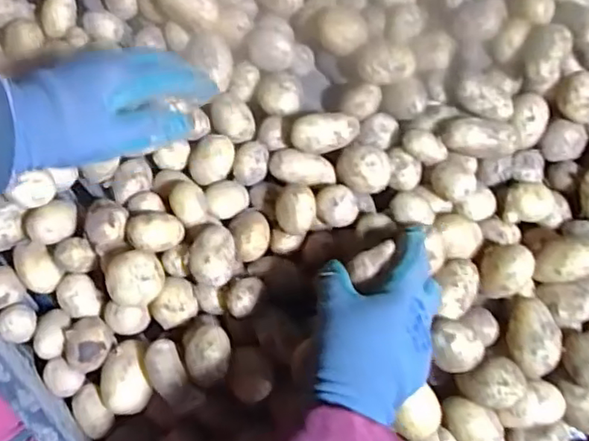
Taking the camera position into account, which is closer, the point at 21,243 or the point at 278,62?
the point at 21,243

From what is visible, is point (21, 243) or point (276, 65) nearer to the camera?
point (21, 243)

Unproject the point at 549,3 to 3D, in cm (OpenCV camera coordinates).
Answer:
(25.1, -21.4, 57.4)

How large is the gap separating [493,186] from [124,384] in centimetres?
39.0

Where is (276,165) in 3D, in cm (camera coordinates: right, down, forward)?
(-1.7, -5.2, 54.9)

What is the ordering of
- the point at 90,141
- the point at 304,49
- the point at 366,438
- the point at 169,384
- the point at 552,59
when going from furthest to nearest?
the point at 304,49 → the point at 552,59 → the point at 169,384 → the point at 90,141 → the point at 366,438

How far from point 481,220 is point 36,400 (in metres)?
0.428

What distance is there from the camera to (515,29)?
55.9cm

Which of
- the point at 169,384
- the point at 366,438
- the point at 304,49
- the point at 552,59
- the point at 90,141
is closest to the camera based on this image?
the point at 366,438

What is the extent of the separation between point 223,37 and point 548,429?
46.6 centimetres

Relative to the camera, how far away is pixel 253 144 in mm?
563

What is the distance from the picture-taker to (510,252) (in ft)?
1.620

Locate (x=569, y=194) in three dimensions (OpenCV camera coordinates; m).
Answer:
(0.267, -0.025, 0.564)

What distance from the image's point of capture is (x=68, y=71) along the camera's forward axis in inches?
15.94

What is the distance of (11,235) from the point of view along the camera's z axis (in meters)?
0.515

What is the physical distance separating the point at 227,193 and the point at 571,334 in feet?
1.097

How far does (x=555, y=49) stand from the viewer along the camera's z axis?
1.765 ft

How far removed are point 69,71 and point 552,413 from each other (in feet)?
1.530

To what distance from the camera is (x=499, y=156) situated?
55.6cm

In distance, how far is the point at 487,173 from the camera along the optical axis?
22.31 inches

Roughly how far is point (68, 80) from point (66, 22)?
224mm

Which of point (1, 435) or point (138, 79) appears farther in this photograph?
point (138, 79)

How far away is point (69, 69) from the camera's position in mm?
406
